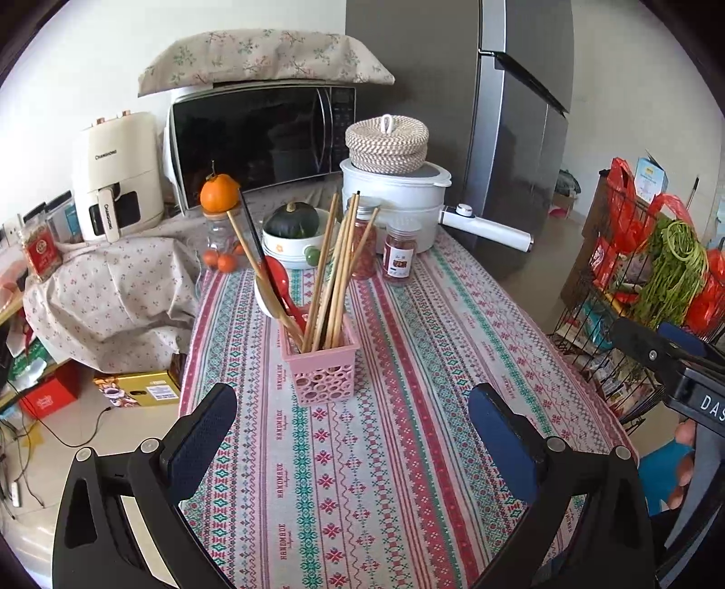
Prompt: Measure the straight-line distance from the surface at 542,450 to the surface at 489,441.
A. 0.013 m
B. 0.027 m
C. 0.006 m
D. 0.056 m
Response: B

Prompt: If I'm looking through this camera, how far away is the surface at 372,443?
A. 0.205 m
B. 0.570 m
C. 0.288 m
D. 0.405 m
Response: C

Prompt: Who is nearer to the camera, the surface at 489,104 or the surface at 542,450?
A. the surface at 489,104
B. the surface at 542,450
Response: B

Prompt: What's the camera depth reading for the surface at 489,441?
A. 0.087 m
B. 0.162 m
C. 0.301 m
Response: A

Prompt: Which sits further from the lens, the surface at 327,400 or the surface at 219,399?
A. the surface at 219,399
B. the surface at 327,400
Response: B

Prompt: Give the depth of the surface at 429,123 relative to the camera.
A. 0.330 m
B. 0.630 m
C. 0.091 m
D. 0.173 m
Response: B

